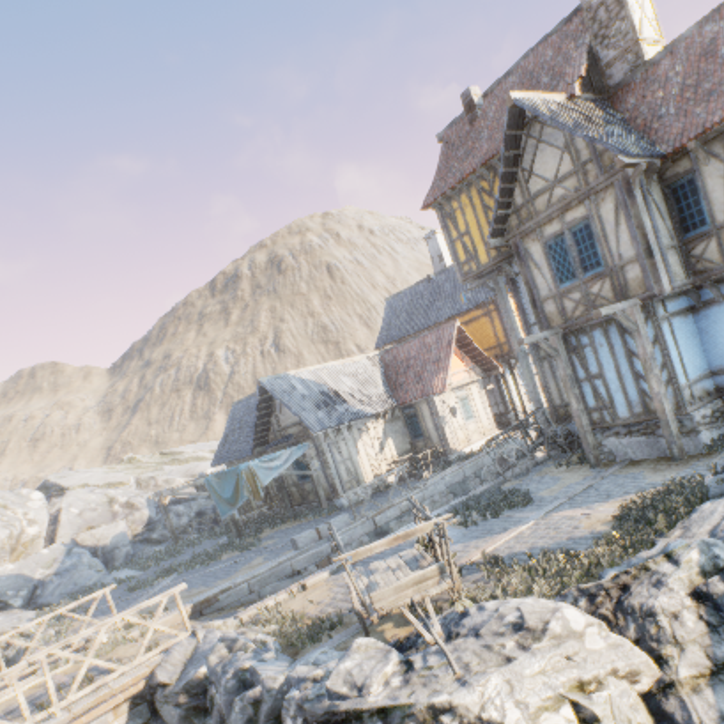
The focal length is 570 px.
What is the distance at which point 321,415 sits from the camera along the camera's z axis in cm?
2476

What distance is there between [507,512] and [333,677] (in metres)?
7.80

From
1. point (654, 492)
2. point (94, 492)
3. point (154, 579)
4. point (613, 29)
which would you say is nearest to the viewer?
point (654, 492)

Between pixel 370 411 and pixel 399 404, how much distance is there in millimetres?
1794

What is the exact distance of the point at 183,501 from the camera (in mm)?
34441

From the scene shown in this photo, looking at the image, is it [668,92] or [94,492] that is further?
[94,492]

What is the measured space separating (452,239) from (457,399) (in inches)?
355

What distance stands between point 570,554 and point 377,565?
3.36 m

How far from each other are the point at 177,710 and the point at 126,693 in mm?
1357

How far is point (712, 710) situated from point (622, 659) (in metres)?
1.02

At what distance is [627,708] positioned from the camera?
567 centimetres

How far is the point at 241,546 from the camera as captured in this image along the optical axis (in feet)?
71.7

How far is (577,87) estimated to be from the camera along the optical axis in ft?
51.9

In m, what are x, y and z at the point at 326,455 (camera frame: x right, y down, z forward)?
(-1.41, 4.14, 24.26)

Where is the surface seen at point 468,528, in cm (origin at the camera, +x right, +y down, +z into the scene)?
(269, 420, 1361)

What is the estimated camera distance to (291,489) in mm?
26469

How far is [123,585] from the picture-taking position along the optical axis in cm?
2353

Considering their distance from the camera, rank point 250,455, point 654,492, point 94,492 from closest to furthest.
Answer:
point 654,492 → point 250,455 → point 94,492

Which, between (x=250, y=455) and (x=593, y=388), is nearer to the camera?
(x=593, y=388)

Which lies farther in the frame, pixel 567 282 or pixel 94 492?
pixel 94 492

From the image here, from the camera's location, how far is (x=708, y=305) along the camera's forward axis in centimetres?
1372

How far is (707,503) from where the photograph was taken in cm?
864

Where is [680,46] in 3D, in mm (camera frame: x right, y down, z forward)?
(8096, -7859, 14446)
